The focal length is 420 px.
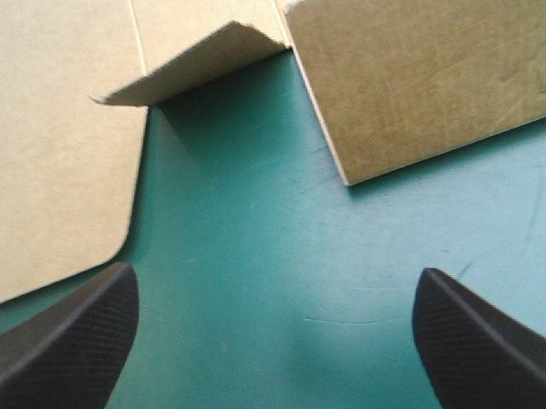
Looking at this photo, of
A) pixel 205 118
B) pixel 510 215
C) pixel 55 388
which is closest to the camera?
pixel 55 388

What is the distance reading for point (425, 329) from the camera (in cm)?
11.4

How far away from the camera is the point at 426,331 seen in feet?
0.370

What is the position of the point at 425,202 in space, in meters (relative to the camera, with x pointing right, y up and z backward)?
(0.076, -0.009, -0.211)

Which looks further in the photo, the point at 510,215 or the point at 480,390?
the point at 510,215

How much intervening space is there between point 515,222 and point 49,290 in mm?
259

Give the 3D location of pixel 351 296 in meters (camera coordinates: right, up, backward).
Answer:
(0.039, -0.055, -0.208)

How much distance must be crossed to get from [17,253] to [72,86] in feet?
0.395

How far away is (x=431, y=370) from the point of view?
111 mm

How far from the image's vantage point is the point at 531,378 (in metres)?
0.071

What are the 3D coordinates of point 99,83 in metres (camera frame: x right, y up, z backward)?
(-0.121, 0.072, -0.298)

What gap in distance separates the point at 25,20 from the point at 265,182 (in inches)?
9.99

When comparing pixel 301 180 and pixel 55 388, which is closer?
pixel 55 388

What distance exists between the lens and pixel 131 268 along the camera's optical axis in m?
0.115

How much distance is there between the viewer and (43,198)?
282 mm

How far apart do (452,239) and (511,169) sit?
0.045 m

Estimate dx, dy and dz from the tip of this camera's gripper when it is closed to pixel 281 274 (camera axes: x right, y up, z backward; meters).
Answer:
(0.003, -0.015, -0.099)

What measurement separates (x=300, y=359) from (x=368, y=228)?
0.072 meters

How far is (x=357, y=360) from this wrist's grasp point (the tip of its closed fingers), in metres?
0.097

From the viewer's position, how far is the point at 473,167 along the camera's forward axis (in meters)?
0.211

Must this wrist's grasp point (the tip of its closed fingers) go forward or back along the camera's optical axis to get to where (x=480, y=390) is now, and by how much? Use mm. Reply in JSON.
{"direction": "back", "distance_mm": 34}

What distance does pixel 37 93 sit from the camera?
0.311 meters

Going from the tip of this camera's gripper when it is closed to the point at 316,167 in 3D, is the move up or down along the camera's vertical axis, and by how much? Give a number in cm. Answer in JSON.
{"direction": "up", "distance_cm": 4.2}

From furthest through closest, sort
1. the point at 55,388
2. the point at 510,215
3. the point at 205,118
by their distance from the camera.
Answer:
the point at 205,118
the point at 510,215
the point at 55,388

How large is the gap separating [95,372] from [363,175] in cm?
15.3

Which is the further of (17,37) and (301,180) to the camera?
(17,37)

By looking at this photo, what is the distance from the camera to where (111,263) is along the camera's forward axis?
9.96 inches
